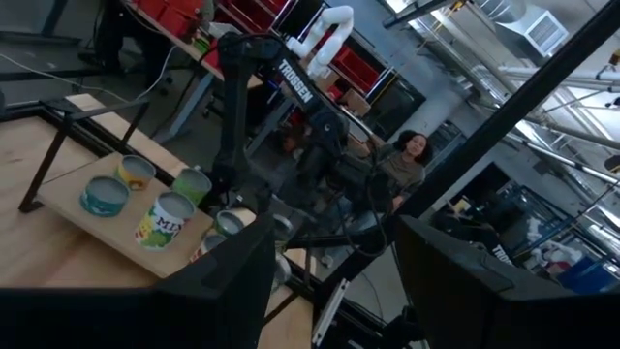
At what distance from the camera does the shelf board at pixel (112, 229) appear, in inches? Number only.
19.5
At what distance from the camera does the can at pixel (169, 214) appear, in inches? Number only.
18.8
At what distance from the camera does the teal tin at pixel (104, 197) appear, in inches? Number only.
19.4
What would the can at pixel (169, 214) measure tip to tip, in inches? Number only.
4.0
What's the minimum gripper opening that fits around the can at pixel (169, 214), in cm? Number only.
5.6
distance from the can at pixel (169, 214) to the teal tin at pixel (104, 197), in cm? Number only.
11.5
